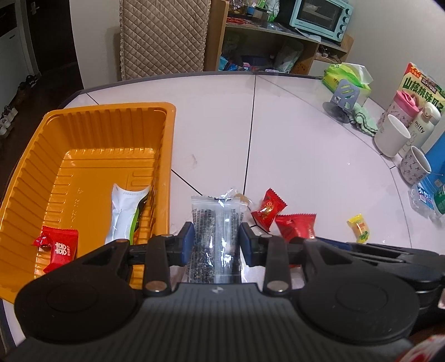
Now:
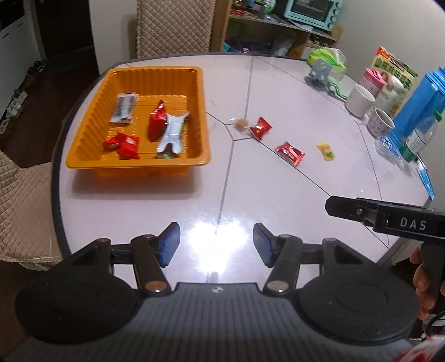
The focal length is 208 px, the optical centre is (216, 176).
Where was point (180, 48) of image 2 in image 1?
[170, 64]
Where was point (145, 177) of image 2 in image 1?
hidden
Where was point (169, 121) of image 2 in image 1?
[119, 207]
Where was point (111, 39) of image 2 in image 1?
[95, 55]
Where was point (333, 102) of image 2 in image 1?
[359, 139]
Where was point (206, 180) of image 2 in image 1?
hidden
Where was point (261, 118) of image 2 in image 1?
[269, 192]
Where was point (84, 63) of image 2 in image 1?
[75, 79]
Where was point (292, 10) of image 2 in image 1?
[298, 17]
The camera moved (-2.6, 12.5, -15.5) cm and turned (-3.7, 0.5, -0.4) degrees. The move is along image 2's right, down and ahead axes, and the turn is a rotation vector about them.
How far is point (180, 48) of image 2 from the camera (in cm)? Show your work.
Same point in image 1: (170, 64)
Lens distortion: too large to triangulate
Depth ≈ 106.0 cm
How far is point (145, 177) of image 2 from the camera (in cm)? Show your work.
Same point in image 1: hidden, so can't triangulate
Depth ≈ 33.2 cm
